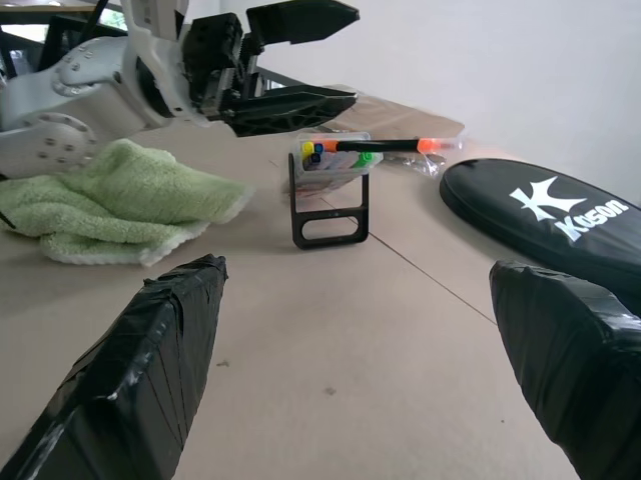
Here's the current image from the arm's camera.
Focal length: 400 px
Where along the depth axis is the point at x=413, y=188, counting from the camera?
Maybe 49.0 cm.

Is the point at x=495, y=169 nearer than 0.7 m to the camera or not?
Yes.

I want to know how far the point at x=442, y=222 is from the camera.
Its depth is about 42.9 cm.

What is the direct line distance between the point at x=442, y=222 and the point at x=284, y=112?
It's about 24.7 cm.

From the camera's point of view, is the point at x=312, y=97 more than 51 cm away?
No.

